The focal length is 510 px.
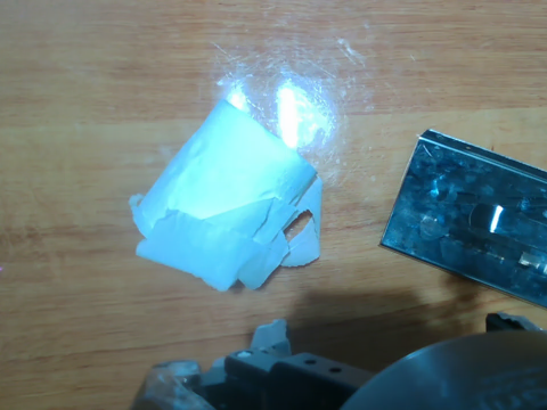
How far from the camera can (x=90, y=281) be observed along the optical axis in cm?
43.4

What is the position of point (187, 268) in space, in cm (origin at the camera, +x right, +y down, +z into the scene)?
(-5.5, 4.0, 33.1)

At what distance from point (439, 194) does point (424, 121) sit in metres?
0.061

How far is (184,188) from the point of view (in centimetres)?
34.2

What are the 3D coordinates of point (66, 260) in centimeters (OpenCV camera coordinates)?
(-17.0, 4.6, 43.5)

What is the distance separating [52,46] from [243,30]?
15.6 centimetres

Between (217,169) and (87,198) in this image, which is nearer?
(217,169)

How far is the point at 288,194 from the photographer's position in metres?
0.359

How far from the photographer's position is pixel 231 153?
34.3 cm

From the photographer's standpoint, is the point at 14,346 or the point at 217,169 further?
the point at 14,346

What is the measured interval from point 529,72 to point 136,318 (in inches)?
14.98

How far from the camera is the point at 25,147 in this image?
434mm

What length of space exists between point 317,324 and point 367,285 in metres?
0.053

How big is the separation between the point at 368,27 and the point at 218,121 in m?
0.160

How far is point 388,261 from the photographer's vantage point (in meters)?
0.423

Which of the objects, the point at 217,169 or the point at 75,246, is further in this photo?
the point at 75,246

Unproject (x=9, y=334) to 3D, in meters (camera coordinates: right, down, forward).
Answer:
(-0.218, 0.107, 0.437)

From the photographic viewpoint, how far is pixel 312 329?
42.6 cm

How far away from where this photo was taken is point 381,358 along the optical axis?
0.424 metres

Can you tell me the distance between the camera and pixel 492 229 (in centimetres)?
33.4

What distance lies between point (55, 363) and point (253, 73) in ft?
0.953
